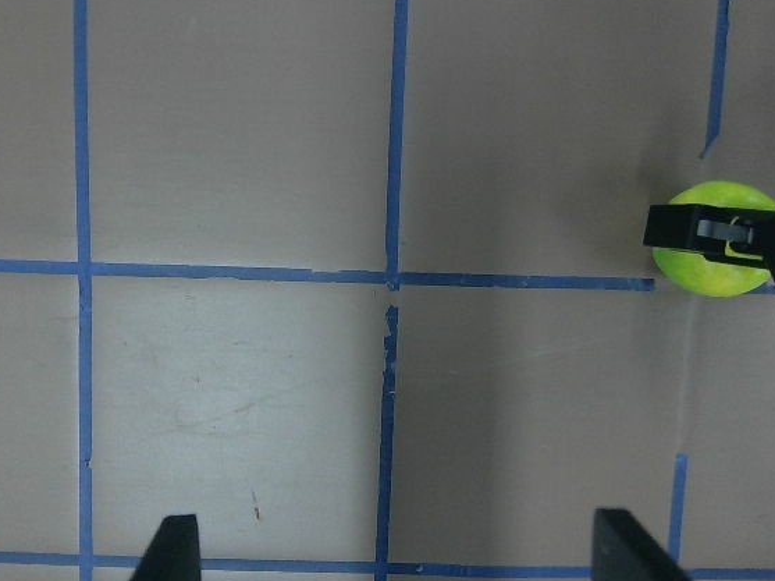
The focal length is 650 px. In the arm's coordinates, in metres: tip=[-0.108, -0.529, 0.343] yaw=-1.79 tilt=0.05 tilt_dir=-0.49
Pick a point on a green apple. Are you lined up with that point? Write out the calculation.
Green apple: at (707, 277)
Going straight down, the gripper lands at: (355, 341)
Offset right in the image ~ 0.244 m
Offset up in the image ~ 0.045 m
Image right, in the arm's axes = (cos(yaw), sin(yaw)) = (cos(-1.79), sin(-1.79)) = (-0.217, -0.976)
Image up, in the arm's axes = (-sin(yaw), cos(yaw)) = (0.976, -0.217)
Move = offset right * image right + offset up * image up = 0.244 * (-0.217, -0.976) + 0.045 * (0.976, -0.217) = (-0.009, -0.248) m
Goal = tip + move = (-0.108, -0.529) + (-0.009, -0.248) = (-0.117, -0.777) m
Distance to move = sqrt((-0.009)**2 + (-0.248)**2) = 0.248 m
Lined up (within 0.02 m)? 0.248 >= 0.02, so no
